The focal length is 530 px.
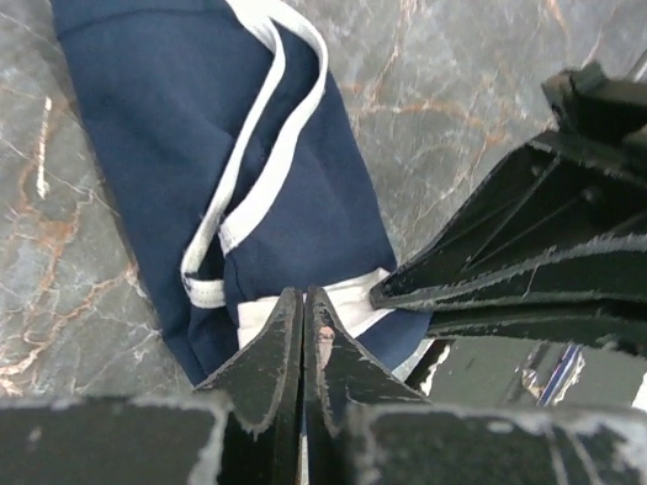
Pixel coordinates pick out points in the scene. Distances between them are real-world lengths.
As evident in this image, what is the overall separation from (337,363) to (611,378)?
9.90 inches

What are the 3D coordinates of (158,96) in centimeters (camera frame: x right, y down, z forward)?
(-5.6, -4.9, 17.7)

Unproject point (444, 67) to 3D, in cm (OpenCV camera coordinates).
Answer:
(5.9, -8.6, 26.1)

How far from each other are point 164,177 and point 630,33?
0.32 m

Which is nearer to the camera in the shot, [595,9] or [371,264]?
[371,264]

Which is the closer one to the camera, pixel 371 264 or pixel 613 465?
pixel 613 465

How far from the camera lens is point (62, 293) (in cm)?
16.8

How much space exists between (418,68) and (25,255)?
186mm

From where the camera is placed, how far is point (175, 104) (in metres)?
0.18

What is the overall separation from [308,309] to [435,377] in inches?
5.09

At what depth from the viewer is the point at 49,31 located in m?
0.18

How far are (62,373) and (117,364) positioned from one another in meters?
0.02

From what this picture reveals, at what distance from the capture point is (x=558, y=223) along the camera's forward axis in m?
0.17

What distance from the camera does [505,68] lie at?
0.929 ft

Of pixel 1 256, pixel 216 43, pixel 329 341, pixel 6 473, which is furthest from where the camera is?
pixel 216 43

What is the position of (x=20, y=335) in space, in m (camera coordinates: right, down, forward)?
(-0.094, 0.029, 0.162)

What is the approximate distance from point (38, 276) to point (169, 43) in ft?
0.30

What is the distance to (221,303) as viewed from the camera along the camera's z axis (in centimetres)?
18.3

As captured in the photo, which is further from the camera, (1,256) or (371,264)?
(371,264)

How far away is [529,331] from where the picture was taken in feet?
0.54

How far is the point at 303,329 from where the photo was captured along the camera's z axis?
0.11 meters

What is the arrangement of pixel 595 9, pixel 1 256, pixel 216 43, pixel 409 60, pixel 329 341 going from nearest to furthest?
1. pixel 329 341
2. pixel 1 256
3. pixel 216 43
4. pixel 409 60
5. pixel 595 9

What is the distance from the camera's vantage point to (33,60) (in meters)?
0.17
